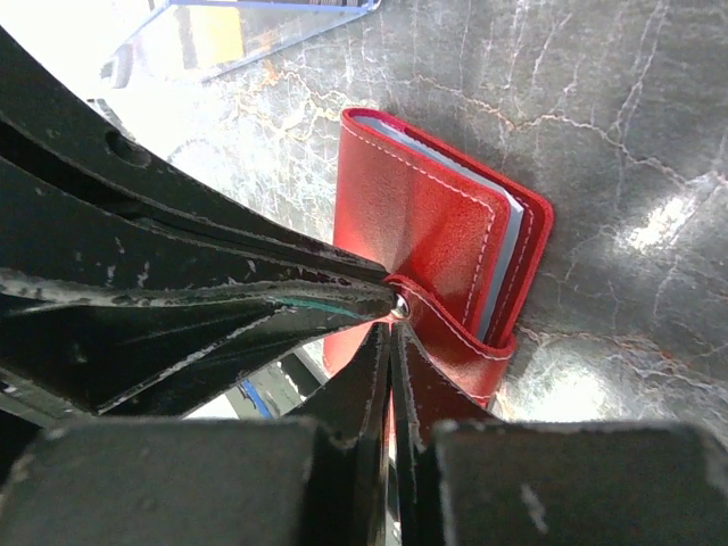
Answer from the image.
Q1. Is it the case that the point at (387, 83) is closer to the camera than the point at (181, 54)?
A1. yes

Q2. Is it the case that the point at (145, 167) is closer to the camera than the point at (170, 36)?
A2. yes

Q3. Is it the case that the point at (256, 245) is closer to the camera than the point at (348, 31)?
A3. yes

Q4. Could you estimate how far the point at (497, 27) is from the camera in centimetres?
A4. The depth is 11.8 centimetres.

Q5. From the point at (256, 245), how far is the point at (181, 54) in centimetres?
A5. roughly 24.7 centimetres

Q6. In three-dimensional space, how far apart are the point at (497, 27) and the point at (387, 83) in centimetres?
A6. Straight line: 4.7 centimetres.

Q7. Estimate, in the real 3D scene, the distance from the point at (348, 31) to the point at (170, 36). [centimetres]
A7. approx 20.5 centimetres

